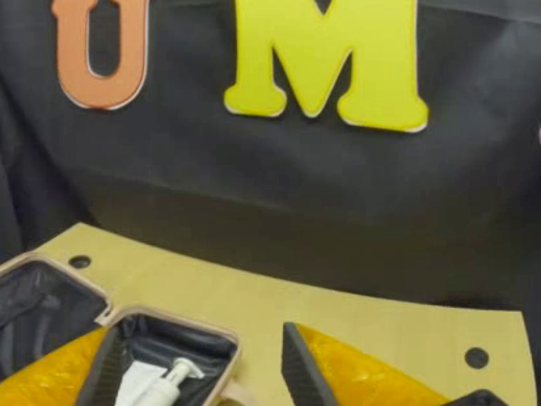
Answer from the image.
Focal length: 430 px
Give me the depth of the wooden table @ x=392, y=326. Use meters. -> 0.743m
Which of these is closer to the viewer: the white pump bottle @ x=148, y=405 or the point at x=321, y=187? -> The white pump bottle @ x=148, y=405
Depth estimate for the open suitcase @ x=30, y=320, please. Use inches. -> 24.0in
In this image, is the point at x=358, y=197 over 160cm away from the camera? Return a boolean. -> False
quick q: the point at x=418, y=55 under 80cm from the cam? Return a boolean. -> True
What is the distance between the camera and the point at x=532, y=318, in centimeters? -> 75.0cm
